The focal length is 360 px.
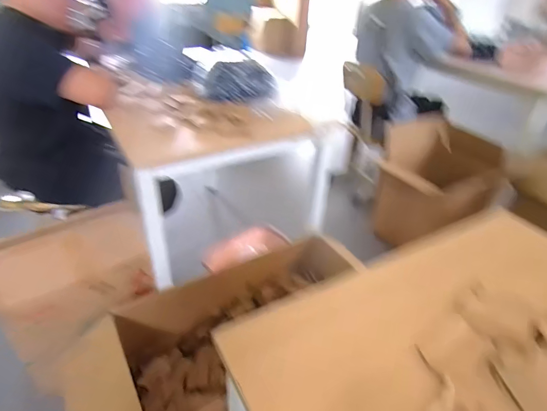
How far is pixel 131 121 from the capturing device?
0.98 m

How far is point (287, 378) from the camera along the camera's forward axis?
1.312ft

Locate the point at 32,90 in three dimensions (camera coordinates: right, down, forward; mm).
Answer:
(-890, -422, 1319)

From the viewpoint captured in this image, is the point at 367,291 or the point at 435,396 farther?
the point at 367,291

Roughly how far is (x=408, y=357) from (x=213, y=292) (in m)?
0.84

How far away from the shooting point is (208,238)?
2100mm

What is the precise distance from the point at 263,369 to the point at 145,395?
69.6 cm

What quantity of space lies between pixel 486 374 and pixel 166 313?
0.88 meters

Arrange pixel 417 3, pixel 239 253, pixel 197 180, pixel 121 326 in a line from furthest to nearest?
pixel 197 180 > pixel 417 3 > pixel 239 253 > pixel 121 326

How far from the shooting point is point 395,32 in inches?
71.54

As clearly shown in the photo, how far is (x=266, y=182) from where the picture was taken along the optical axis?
221.1cm

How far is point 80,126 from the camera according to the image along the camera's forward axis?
4.332 ft

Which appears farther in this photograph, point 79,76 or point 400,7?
point 400,7

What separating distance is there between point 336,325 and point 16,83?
142.7 cm

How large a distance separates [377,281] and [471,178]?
4.234 feet

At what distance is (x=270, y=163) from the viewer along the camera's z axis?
2.21m

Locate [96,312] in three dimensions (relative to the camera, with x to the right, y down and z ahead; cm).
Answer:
(-50.6, 30.7, 102.5)

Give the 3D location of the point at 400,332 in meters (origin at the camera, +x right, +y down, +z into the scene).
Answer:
(0.159, 0.159, 0.445)

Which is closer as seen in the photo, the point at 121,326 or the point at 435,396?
the point at 435,396

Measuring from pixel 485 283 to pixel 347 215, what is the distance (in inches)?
57.69

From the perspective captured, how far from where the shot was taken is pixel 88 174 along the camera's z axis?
1.44 meters

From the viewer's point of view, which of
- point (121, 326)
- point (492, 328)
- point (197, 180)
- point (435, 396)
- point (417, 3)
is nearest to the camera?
point (435, 396)

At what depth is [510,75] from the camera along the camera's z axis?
5.555ft
